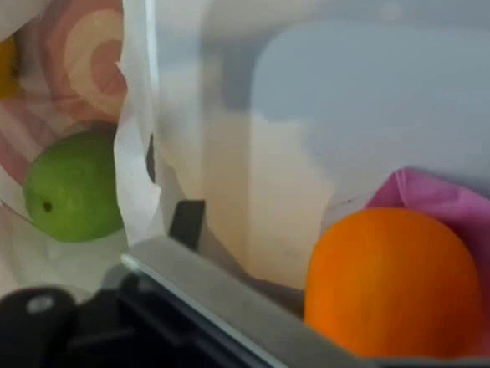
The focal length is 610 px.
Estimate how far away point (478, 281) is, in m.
0.227
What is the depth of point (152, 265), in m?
0.114
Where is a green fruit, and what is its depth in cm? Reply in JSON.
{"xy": [74, 186], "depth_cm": 39.7}
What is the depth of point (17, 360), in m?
0.090
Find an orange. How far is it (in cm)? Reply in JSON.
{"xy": [392, 285], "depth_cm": 20.0}
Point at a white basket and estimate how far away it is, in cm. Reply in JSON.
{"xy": [429, 84], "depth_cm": 22.4}
